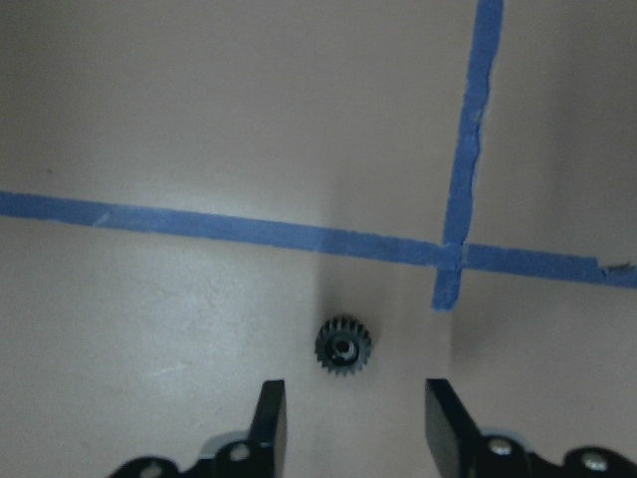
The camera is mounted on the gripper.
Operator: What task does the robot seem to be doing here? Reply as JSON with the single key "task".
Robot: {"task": "picking up a small gear from a flat surface"}
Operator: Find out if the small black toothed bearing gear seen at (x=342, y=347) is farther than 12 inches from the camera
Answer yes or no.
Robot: no
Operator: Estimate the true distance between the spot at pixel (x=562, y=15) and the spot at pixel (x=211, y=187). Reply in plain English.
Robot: Straight-line distance, the spot at pixel (x=562, y=15) to the spot at pixel (x=211, y=187): 5.7 inches.
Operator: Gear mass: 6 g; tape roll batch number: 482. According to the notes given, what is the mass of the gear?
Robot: 6 g
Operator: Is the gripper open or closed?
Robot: The gripper is open.
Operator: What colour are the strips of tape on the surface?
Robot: The strips of tape are blue.
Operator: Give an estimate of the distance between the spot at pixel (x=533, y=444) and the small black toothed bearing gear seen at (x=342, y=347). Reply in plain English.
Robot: Straight-line distance, the spot at pixel (x=533, y=444) to the small black toothed bearing gear seen at (x=342, y=347): 3.4 inches.
